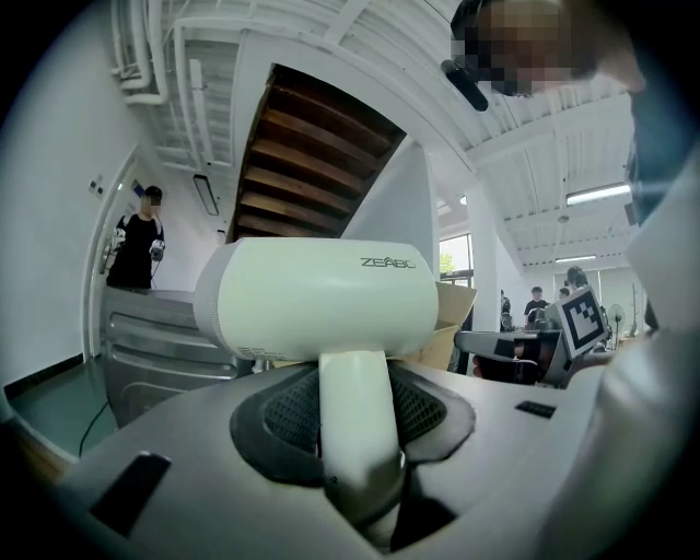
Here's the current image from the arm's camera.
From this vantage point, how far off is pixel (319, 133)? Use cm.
I'd estimate 114.1 centimetres.
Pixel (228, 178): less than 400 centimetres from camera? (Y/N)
Y
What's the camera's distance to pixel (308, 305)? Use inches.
That's 2.7 inches.
